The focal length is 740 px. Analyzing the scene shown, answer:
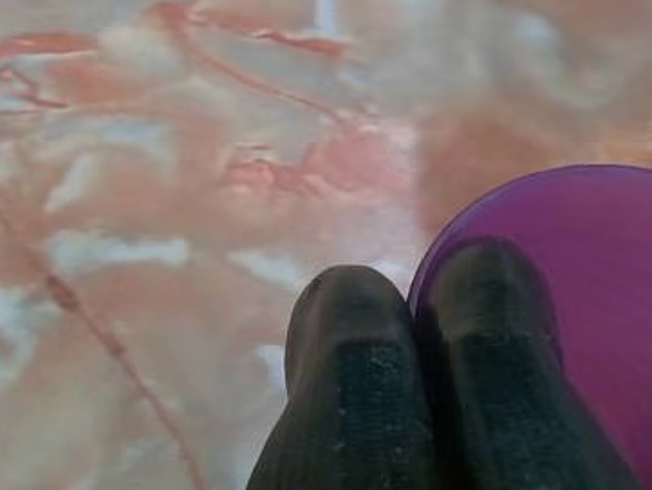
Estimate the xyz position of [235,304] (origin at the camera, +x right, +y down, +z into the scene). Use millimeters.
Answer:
(-24, 16, 198)

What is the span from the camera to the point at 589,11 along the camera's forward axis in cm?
27.3

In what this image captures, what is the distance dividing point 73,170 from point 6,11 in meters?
0.070

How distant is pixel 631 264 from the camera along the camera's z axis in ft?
0.417

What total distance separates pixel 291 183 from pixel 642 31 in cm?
15.1

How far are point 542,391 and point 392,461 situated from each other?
0.016 metres

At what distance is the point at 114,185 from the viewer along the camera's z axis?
0.214 m

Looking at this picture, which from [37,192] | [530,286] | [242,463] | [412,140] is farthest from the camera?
[412,140]

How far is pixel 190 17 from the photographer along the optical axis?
25.1 cm

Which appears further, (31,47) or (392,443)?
(31,47)

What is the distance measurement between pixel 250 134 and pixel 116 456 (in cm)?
10.3

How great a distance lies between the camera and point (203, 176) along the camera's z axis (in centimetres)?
21.9

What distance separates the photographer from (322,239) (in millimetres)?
211

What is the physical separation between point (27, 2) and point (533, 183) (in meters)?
0.197

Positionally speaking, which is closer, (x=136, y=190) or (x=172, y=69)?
(x=136, y=190)

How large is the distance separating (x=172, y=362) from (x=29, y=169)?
74 millimetres

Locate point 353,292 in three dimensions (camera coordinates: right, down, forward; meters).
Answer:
(0.003, 0.006, 0.093)

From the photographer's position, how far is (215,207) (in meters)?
0.214

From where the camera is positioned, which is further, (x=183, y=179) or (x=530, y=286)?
(x=183, y=179)

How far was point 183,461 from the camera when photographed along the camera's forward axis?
17.6cm

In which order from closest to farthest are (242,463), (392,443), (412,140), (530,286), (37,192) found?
1. (392,443)
2. (530,286)
3. (242,463)
4. (37,192)
5. (412,140)

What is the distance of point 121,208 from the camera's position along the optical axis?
0.210m

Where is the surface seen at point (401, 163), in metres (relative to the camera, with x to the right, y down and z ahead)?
(0.023, -0.025, 0.228)
